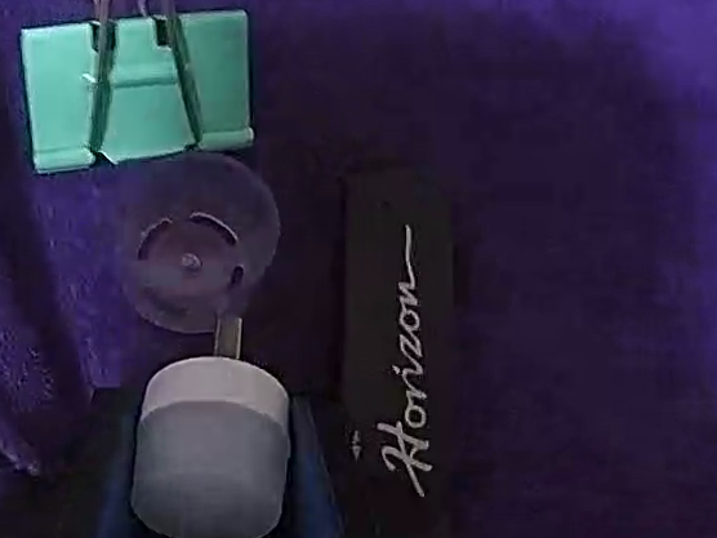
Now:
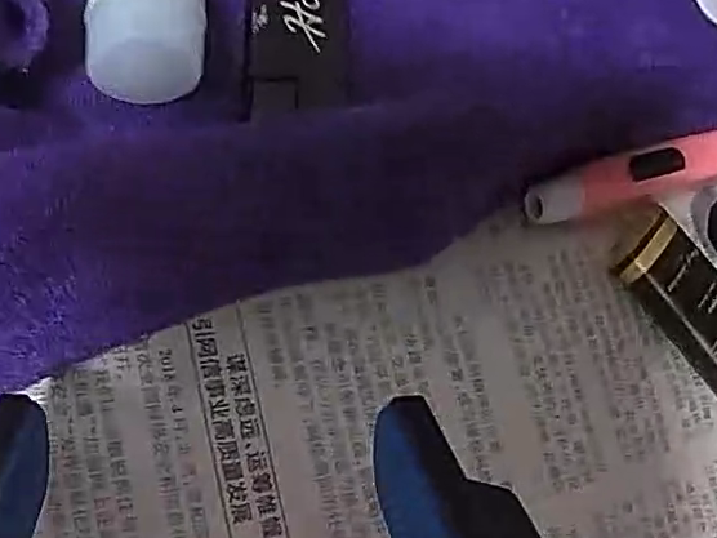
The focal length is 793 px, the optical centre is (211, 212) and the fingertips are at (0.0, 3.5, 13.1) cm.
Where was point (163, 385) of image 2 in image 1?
out of view
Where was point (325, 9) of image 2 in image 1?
[432, 415]
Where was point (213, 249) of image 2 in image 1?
out of view
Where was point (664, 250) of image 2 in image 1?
out of view
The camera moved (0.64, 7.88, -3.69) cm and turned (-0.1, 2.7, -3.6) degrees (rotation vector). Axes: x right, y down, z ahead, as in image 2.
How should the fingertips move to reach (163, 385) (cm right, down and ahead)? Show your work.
In image 1: out of view, so can't triangulate
Depth by eye ≈ 14.0 cm
Right of the camera = (x - centre x) × depth / focal length = (163 - 211) × 14.0 / 793 = -0.8 cm
Down from the camera = (y - centre y) × depth / focal length = (385 - 212) × 14.0 / 793 = 3.1 cm
Offset = (right, down, depth) - fingertips = (-0.8, 3.1, 14.0) - (0.0, 3.5, 13.1) = (-0.8, -0.4, 0.9) cm
Would the fingertips close on that exact spot? maybe
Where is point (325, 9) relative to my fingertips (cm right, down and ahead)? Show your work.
In image 1: (432, 415)
Lens distortion: noticeable, but triangulation still works here
Without the rotation = (432, 415) rotated by (0.1, -2.7, 3.6) degrees = (379, 423)
Parallax in y = 423 - 9 = 414 px
Pixels from centre = 423 - 212 = 211 px
Depth = (focal length × move down - pixels from centre × move ahead) / parallax = (793 × 7.88 - 211 × (-3.69)) / 414 = (6248.84 - (-778.59)) / 414 = 7027.43 / 414 = 17.0 cm
Right of the camera ≈ 2.5 cm
Down from the camera ≈ -4.5 cm
Offset = (right, down, depth) - fingertips = (2.5, -4.5, 17.0) - (0.0, 3.5, 13.1) = (2.5, -8.0, 3.9) cm
Would the fingertips close on that exact spot? no
